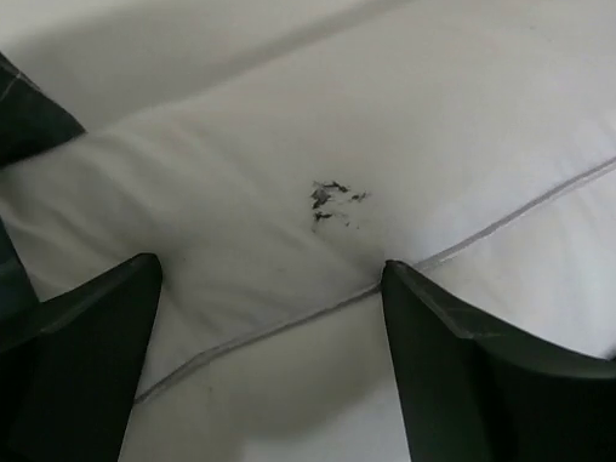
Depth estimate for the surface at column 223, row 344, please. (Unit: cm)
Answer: 14.1 centimetres
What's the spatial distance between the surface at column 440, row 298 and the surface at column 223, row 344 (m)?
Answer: 0.067 metres
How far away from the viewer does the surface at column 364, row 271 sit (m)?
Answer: 0.152 metres
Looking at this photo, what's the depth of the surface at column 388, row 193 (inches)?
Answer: 6.1 inches
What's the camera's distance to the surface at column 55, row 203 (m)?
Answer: 0.144 metres
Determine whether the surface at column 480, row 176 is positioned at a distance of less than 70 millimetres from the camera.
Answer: no
